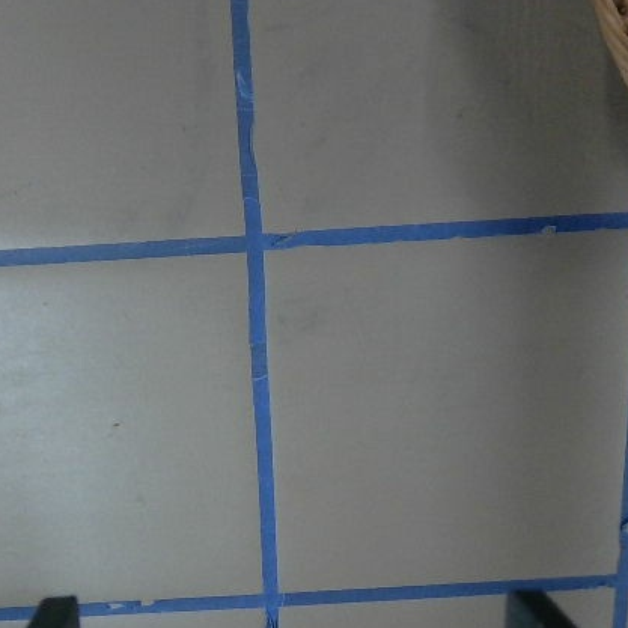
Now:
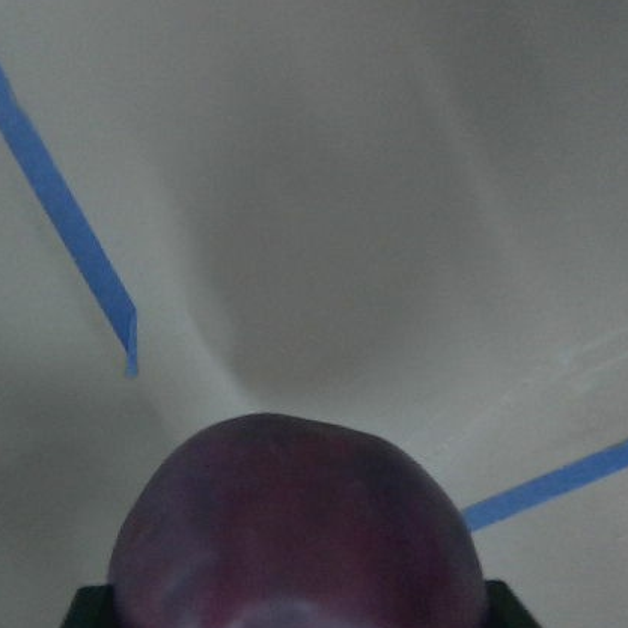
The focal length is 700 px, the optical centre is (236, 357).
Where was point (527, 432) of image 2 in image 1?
[10, 221]
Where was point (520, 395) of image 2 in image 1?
[12, 197]
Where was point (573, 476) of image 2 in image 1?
[28, 257]
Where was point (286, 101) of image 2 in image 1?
out of view
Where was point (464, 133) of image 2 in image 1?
[20, 45]
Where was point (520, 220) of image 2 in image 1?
[35, 102]
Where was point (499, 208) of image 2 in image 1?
[26, 91]
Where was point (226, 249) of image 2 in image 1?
out of view
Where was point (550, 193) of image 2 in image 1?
[53, 94]
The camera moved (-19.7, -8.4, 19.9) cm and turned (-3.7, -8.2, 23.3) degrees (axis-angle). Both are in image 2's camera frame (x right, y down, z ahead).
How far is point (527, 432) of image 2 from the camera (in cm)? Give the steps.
Same point in image 1: (10, 221)
Lens distortion: small
Without the rotation = (10, 221) rotated by (3.7, 8.2, -23.3) degrees = (70, 259)
Disparity in x = 70 - 527 = -457 px
Pixels from centre = 70 - 236 = -166 px
Depth = (focal length * move right - pixels from centre * move ahead) / disparity = (700 * (-19.7) - (-166) * 19.9) / (-457) = (-13790 - (-3303.4)) / (-457) = -10486.6 / (-457) = 22.9 cm
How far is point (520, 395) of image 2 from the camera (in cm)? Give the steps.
Same point in image 1: (12, 197)
Lens distortion: small
Without the rotation = (12, 197) rotated by (3.7, 8.2, -23.3) degrees = (62, 237)
Disparity in x = 62 - 520 = -458 px
Pixels from centre = 62 - 236 = -174 px
Depth = (focal length * move right - pixels from centre * move ahead) / disparity = (700 * (-19.7) - (-174) * 19.9) / (-458) = (-13790 - (-3462.6)) / (-458) = -10327.4 / (-458) = 22.5 cm
